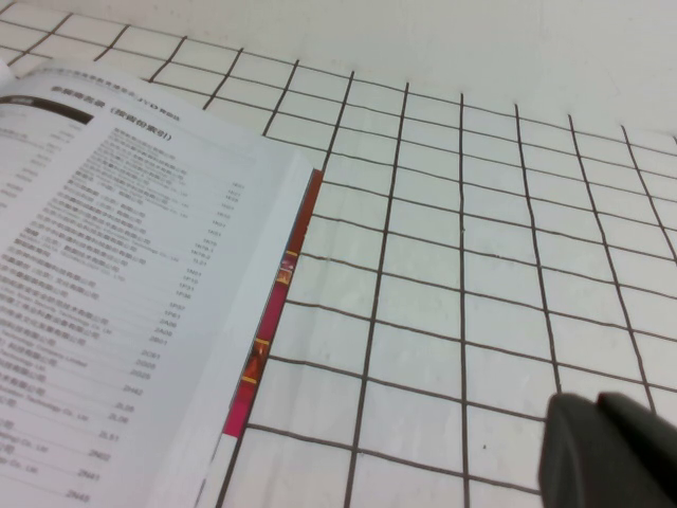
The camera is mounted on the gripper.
Of pixel (645, 437) and pixel (440, 167), the shallower in depth is pixel (645, 437).
Comparing pixel (88, 259) and pixel (358, 121), the smaller distance from the camera belongs to pixel (88, 259).
The range from the camera to pixel (371, 421) is 288 mm.
The vector from pixel (645, 437) to pixel (358, 121) has a length of 430 mm.
